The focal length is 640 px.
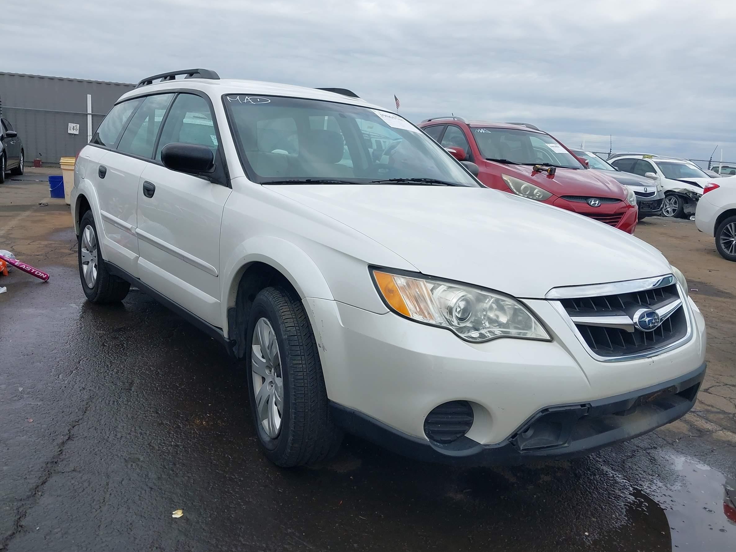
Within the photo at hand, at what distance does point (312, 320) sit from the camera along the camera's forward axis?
2492 millimetres

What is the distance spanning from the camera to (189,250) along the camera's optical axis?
3460mm

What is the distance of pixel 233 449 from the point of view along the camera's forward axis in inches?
120

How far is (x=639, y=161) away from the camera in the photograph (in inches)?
637

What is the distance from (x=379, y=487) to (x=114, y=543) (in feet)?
3.57

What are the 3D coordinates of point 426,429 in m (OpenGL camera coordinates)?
(0.21, -0.55, -2.29)

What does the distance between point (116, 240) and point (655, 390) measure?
357 centimetres

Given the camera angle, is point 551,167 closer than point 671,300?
No

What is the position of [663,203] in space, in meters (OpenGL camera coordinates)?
(7.03, 1.72, -15.29)

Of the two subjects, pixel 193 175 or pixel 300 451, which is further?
pixel 193 175

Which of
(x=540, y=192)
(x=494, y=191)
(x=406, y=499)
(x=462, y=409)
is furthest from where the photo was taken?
(x=540, y=192)

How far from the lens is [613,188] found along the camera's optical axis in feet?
26.8

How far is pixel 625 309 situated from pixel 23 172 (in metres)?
18.2

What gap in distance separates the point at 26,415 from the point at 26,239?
5444 mm

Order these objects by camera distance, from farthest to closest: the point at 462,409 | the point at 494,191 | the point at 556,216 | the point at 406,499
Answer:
1. the point at 494,191
2. the point at 556,216
3. the point at 406,499
4. the point at 462,409

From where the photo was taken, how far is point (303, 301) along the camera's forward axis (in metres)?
2.54

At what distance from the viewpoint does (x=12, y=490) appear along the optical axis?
2.58m

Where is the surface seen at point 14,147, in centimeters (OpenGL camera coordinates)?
(-864, 314, -1536)

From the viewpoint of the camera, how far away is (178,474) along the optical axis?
2.80m

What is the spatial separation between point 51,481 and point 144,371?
1291 millimetres

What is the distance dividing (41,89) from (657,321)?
22.1 m

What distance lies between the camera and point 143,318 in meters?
4.95

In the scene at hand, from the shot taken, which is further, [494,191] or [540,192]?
[540,192]
